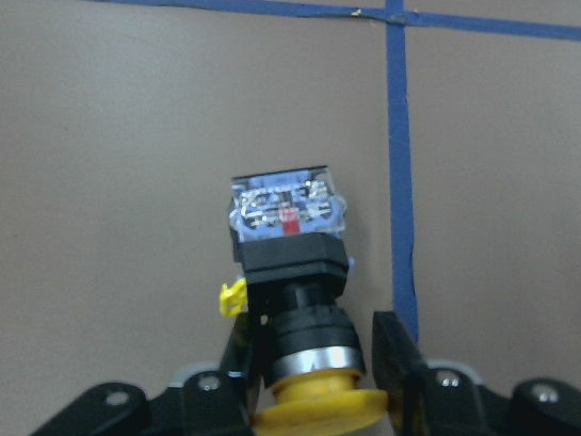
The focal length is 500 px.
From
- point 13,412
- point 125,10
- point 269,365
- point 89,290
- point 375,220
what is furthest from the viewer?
point 125,10

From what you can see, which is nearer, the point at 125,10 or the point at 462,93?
the point at 462,93

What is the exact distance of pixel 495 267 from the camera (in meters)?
0.19

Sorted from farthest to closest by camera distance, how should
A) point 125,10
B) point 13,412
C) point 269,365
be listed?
point 125,10 → point 13,412 → point 269,365

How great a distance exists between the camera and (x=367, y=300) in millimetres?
177

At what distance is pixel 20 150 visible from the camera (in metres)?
0.21

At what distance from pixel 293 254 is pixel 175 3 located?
0.19 m

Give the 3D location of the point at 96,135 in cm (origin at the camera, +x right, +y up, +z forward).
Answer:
(-8.5, 3.6, 21.8)

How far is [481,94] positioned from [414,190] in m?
0.07

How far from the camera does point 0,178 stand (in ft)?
0.67

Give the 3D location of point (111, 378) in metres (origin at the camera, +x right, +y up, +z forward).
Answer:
(-0.057, -0.052, 0.158)

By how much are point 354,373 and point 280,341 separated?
0.068 feet

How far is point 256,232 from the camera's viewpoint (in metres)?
0.15

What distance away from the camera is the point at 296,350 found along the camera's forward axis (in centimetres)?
12.9

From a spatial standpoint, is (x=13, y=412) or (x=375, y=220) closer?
(x=13, y=412)

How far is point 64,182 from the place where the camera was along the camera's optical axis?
20.3cm

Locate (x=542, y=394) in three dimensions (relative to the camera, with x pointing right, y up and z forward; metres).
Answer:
(0.053, -0.037, 0.105)

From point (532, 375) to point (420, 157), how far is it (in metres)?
0.10

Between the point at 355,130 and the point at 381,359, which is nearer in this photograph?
the point at 381,359

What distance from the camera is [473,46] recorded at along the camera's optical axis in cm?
26.2

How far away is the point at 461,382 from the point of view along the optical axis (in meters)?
0.11

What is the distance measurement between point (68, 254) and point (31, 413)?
0.188 ft
